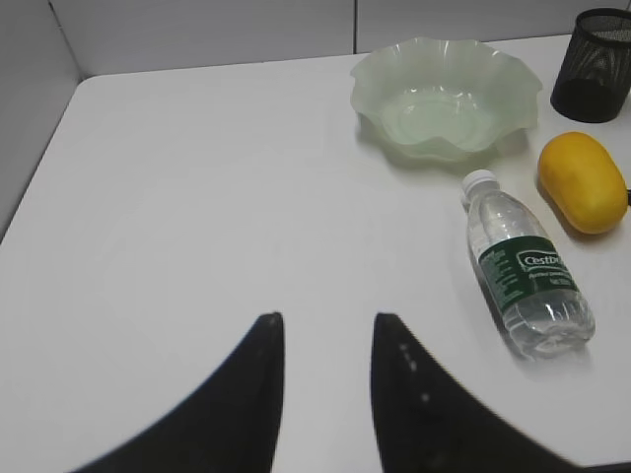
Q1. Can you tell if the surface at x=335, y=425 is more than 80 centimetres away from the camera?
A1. no

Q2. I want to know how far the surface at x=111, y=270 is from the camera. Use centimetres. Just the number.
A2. 45

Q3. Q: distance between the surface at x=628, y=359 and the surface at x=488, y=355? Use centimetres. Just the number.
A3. 10

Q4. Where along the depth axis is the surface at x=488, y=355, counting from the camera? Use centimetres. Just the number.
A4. 37

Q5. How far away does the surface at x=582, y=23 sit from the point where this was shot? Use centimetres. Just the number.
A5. 55

